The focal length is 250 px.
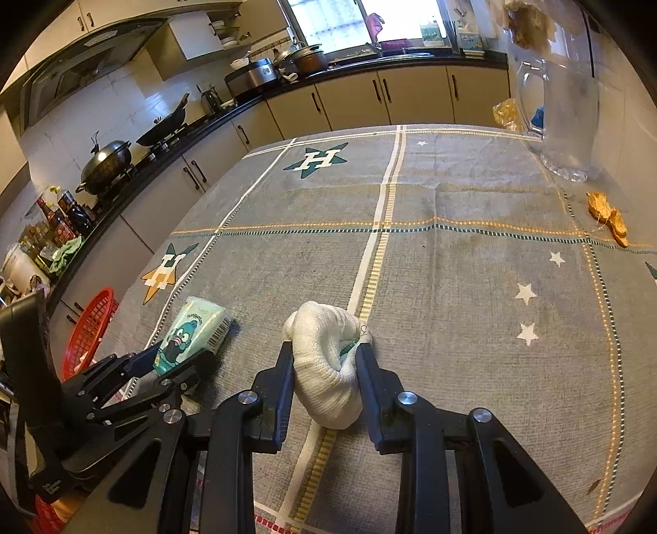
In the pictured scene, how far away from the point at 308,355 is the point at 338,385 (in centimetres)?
1.8

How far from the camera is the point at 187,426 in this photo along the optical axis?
0.063 meters

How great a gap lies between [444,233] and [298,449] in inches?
7.55

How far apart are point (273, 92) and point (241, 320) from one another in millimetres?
1605

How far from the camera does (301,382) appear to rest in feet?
0.317

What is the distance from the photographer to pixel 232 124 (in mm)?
1093

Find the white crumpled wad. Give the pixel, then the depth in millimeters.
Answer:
(327, 366), 97 millimeters

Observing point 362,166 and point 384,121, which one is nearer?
point 362,166

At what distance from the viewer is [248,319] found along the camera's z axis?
0.197 meters

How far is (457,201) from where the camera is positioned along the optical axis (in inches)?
8.17

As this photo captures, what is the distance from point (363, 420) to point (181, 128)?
1.562m

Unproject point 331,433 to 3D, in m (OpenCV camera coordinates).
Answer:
(0.004, 0.086, 0.126)

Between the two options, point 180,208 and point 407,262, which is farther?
point 180,208

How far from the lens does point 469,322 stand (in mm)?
140

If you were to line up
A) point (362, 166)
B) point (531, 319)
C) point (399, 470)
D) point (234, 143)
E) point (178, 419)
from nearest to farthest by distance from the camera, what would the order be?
point (178, 419) < point (399, 470) < point (531, 319) < point (362, 166) < point (234, 143)

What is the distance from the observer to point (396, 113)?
1.104 meters

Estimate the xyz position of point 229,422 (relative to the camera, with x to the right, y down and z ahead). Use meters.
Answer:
(-0.028, 0.041, 0.063)

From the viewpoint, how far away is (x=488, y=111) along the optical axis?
0.855 meters
